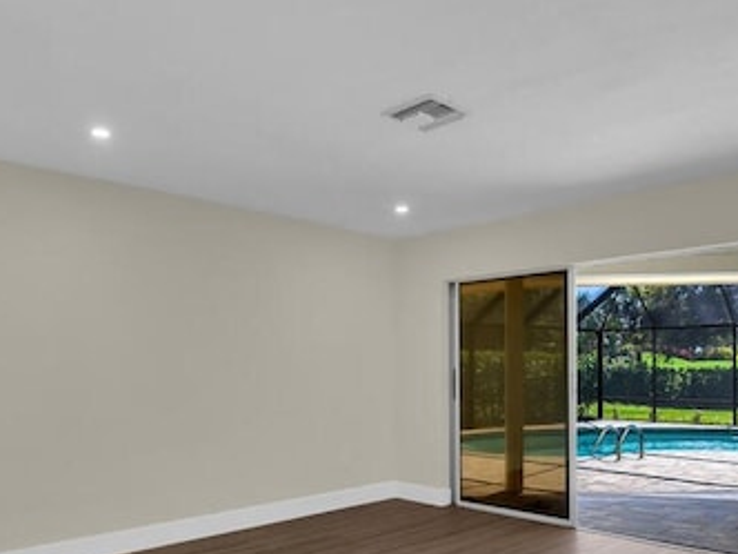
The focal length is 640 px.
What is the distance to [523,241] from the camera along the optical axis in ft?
18.6

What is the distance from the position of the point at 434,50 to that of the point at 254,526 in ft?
12.6

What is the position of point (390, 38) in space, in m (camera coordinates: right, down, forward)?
(0.08, -0.93, 2.75)

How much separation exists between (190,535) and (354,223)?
3041mm

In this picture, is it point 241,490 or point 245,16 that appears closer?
point 245,16

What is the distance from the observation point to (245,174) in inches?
177

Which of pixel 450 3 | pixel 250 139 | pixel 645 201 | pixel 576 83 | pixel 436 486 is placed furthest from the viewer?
pixel 436 486

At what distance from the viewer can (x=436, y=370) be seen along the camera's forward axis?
6172mm

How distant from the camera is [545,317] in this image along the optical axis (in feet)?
18.3

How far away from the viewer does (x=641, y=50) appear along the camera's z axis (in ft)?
9.42

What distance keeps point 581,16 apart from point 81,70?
2.09 m

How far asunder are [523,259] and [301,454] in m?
2.57

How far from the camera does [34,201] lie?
421 centimetres

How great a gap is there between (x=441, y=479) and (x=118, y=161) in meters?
3.92

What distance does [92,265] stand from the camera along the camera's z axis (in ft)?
14.5

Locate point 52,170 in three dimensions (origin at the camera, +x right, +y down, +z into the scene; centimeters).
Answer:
(-209, -68, 430)

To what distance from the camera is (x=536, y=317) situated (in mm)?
5667

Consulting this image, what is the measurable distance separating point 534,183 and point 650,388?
32.2ft

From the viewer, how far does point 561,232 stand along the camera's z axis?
5.43 metres

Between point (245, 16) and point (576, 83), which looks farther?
point (576, 83)

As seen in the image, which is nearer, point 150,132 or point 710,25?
point 710,25

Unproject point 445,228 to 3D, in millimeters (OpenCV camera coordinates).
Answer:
(708, -419, 6221)

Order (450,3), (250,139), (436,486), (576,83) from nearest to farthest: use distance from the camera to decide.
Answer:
(450,3), (576,83), (250,139), (436,486)
